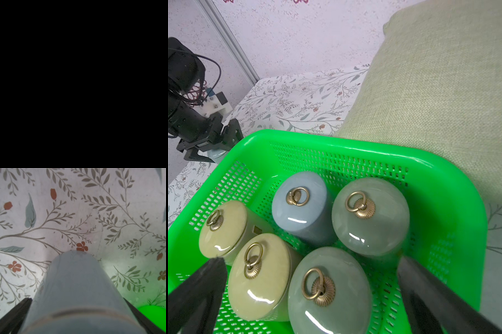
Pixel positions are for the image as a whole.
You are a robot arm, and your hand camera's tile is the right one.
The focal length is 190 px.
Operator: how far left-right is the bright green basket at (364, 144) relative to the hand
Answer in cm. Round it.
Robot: Looks like 7 centimeters right.
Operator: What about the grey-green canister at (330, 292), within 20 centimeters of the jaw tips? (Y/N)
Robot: Y.
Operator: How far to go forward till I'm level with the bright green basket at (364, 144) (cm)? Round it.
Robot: About 16 centimeters along the axis.
